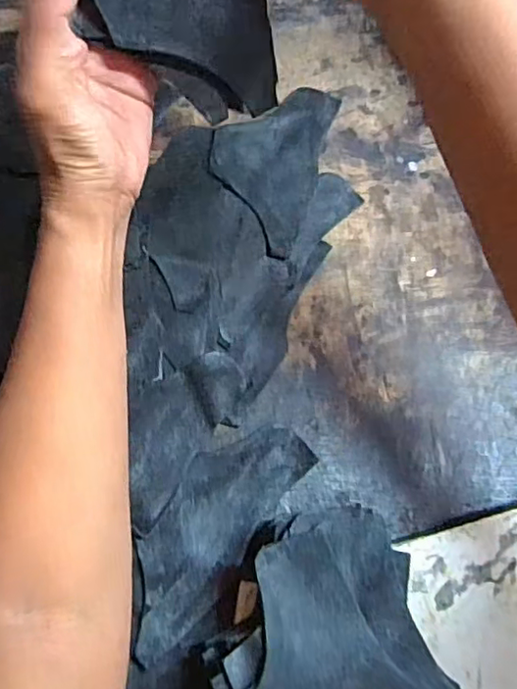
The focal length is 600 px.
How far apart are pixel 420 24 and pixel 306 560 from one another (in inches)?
9.46

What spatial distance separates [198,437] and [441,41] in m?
0.24

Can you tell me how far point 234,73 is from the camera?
1.018ft

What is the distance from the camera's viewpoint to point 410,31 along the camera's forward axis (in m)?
0.26

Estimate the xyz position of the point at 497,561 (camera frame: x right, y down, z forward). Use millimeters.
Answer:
(129, 119, 349)

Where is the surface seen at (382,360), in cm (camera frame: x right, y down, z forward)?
(7.9, 1.0, 41.0)

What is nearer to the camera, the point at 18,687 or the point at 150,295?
the point at 18,687

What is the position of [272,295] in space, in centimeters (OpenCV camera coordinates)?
(0.8, -3.3, 41.1)

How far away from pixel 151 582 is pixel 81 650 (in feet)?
0.23

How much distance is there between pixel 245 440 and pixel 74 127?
0.20 metres

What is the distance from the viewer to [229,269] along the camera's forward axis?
41.0 cm

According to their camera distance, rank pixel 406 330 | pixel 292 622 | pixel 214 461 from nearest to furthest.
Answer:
pixel 292 622, pixel 214 461, pixel 406 330

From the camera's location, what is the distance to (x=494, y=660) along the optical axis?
0.33m

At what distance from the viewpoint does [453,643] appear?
33.0cm

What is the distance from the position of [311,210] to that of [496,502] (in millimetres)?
225

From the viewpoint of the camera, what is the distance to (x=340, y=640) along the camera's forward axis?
0.28 metres

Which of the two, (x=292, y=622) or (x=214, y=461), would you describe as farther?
(x=214, y=461)

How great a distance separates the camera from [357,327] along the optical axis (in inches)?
16.37

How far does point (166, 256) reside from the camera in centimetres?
40.6

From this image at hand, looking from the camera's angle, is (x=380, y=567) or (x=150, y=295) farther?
(x=150, y=295)

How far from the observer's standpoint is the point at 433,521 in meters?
0.38

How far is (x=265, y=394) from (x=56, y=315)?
148 millimetres

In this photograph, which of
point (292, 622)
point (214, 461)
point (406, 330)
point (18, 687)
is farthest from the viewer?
point (406, 330)
